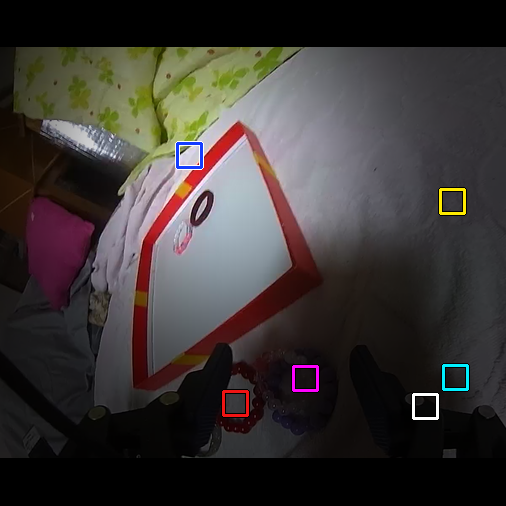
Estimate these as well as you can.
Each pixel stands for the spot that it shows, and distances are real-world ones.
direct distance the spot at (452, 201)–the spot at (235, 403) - 21.2 centimetres
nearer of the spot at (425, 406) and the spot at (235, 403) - the spot at (425, 406)
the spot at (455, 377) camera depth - 8.4 centimetres
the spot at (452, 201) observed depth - 12.1 centimetres
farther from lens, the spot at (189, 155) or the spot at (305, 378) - the spot at (189, 155)
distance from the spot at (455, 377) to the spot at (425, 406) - 5.1 centimetres
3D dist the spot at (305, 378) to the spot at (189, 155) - 55.7 centimetres
